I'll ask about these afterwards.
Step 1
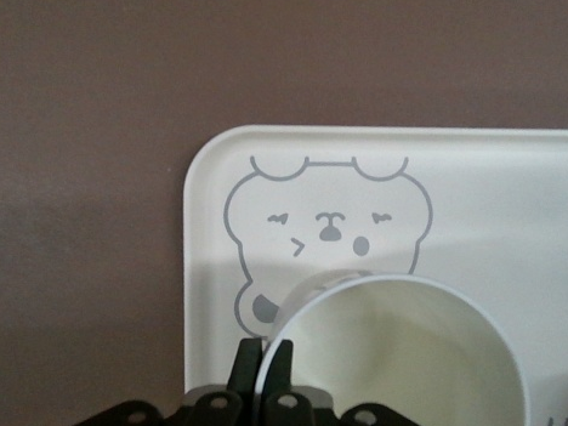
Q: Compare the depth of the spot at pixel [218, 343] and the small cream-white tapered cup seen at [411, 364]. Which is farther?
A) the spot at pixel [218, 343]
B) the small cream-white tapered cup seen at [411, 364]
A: A
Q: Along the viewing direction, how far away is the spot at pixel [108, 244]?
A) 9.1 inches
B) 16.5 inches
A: A
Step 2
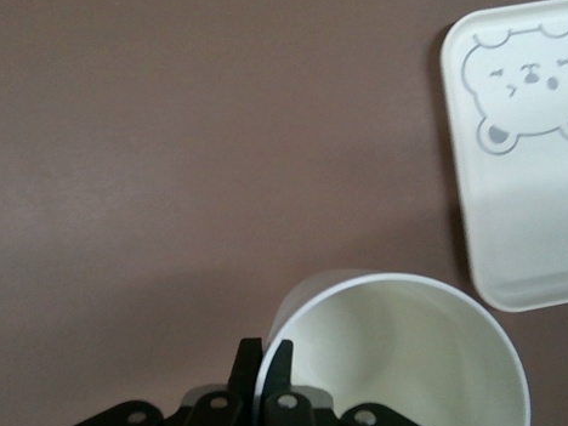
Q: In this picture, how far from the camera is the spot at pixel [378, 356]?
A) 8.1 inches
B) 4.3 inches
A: A
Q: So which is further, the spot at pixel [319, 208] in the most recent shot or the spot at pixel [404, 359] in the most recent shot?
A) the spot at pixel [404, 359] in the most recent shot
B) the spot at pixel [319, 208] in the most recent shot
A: B
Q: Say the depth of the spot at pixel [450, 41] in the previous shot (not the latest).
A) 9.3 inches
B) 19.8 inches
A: A
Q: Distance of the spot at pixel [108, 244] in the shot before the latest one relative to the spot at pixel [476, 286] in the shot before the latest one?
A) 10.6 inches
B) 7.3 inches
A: B
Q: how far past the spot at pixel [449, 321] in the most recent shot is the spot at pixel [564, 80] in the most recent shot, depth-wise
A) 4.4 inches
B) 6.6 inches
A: B
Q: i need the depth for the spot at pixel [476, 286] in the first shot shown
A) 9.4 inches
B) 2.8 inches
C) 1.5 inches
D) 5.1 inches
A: A
